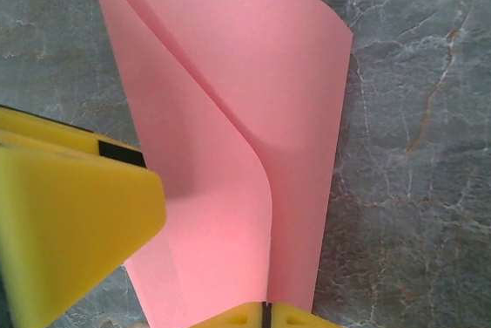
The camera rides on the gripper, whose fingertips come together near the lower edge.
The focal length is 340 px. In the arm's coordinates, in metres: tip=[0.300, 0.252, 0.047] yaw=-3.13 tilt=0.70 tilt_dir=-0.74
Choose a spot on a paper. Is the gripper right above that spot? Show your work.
Paper: pixel (234, 70)
Where the gripper would land: (315, 292)
Gap right in the image ≈ -0.030 m
Gap up in the image ≈ 0.081 m
Image right, in the arm's axes = (cos(yaw), sin(yaw)) = (cos(-3.13), sin(-3.13)) = (-1.000, -0.012)
Image up, in the arm's axes = (-sin(yaw), cos(yaw)) = (0.012, -1.000)
Move = gap right × image right + gap up × image up = -0.030 × (-1.000, -0.012) + 0.081 × (0.012, -1.000) = (0.031, -0.081) m
New position = tip + move = (0.300, 0.252) + (0.031, -0.081) = (0.331, 0.171) m
Length of the move = √(0.031² + (-0.081)²) = 0.087 m
Lined up (within 0.02 m)? 0.087 ≥ 0.02, so no
